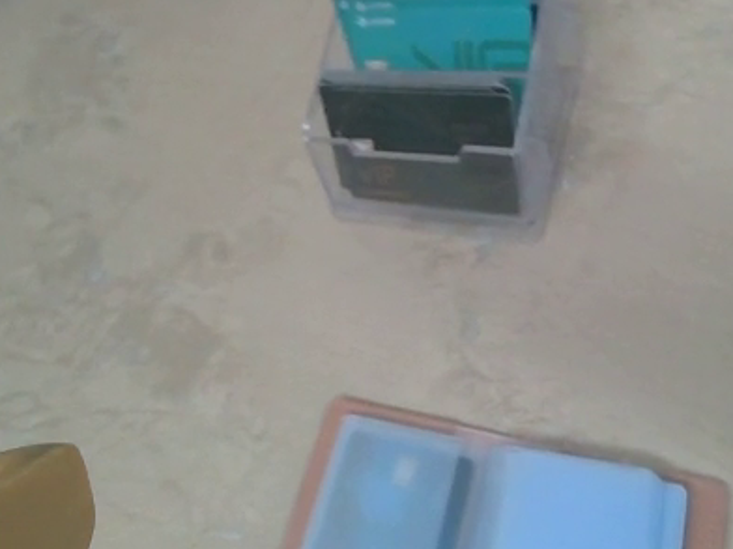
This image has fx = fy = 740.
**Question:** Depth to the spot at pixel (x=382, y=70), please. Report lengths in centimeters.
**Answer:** 33.5 cm

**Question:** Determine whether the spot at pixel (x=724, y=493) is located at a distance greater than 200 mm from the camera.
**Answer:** yes

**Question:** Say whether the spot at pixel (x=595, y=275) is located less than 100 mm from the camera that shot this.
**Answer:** no

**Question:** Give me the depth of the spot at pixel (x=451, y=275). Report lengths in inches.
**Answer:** 12.8 in

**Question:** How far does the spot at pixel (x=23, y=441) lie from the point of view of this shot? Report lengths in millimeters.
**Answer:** 395 mm

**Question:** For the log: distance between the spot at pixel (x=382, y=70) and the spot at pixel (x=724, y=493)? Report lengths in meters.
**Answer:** 0.224 m

